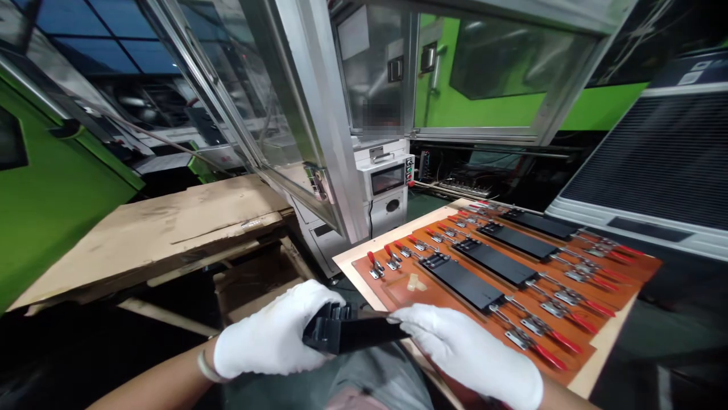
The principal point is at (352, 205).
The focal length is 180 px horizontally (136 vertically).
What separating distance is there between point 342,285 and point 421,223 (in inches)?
30.48

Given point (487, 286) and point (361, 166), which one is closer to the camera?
point (487, 286)

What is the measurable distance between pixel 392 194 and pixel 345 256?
1.864 ft

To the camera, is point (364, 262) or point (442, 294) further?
point (364, 262)

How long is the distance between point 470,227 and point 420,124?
4.980 ft

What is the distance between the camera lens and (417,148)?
1903mm

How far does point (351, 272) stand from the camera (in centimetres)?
60.1

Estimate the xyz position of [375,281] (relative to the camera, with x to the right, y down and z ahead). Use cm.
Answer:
(7.2, 31.0, 55.3)

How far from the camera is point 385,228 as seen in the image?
3.740ft

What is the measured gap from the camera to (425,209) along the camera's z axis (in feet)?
6.301

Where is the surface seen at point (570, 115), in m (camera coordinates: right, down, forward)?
(1.214, -0.662, 0.996)

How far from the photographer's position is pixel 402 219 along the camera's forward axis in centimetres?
121.4

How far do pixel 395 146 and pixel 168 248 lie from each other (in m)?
0.884

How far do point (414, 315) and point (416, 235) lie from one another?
0.531 meters

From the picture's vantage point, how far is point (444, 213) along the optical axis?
837mm

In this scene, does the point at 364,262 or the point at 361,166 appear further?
the point at 361,166

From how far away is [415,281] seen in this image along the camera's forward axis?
1.752 feet

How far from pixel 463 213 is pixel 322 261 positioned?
2.583ft

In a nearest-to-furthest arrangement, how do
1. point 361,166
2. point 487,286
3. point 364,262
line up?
point 487,286
point 364,262
point 361,166

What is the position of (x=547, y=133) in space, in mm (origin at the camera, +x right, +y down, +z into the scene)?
(528, -260, 484)

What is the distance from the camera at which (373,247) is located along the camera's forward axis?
0.680 m

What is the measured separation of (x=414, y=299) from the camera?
0.493m

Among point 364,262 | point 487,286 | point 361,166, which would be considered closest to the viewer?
point 487,286
